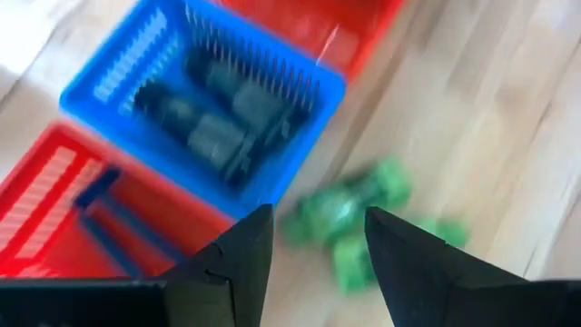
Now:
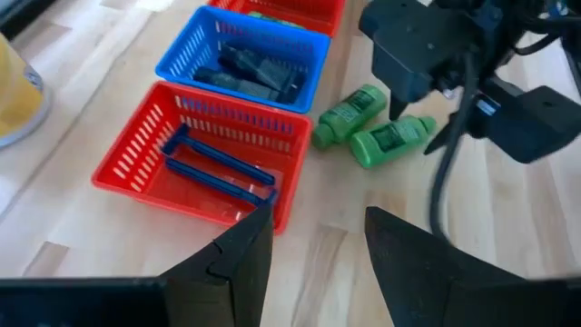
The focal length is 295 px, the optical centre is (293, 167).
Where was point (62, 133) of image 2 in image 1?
out of view
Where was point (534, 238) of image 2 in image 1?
out of view
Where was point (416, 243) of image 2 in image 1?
on the gripper
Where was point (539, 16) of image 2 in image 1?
moved
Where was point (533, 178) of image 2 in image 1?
out of view
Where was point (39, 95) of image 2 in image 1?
out of view
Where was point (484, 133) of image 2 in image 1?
moved
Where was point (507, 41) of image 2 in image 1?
moved
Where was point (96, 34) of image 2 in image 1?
out of view
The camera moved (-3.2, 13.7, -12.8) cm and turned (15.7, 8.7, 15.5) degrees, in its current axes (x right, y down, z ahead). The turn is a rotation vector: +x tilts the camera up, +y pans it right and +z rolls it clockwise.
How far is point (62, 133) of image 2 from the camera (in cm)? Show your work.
Same point in image 1: out of view, so can't triangulate
Depth by eye ≈ 32.3 cm
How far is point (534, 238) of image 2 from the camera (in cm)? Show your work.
Same point in image 1: out of view, so can't triangulate
Depth by eye ≈ 34.6 cm
